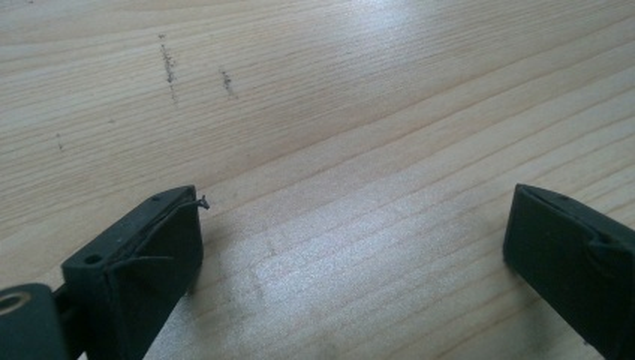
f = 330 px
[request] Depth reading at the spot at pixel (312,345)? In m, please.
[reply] 0.086 m
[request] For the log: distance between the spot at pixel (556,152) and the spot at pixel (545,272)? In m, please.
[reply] 0.059 m
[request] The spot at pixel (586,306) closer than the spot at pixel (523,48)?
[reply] yes
